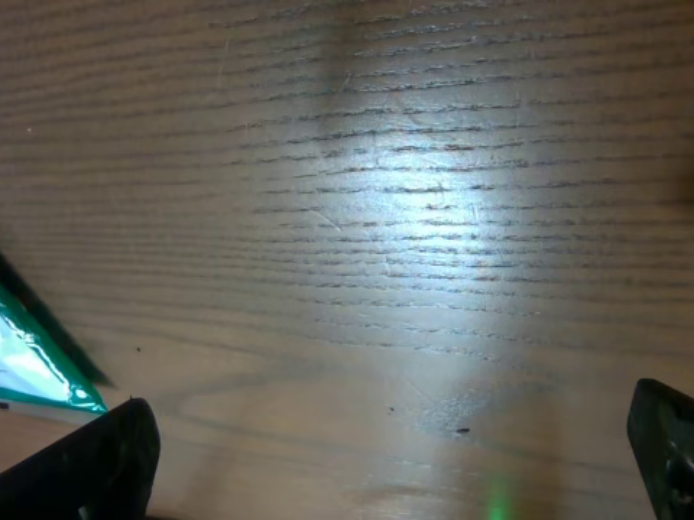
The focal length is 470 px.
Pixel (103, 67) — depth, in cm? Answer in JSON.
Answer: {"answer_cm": 12.6}
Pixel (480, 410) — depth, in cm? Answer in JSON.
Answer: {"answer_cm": 17.2}
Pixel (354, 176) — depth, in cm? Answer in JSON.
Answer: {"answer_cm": 12.5}
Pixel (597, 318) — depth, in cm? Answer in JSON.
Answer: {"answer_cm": 13.1}
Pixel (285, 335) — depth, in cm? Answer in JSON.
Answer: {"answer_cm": 17.6}
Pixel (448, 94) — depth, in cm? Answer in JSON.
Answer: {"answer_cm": 10.5}
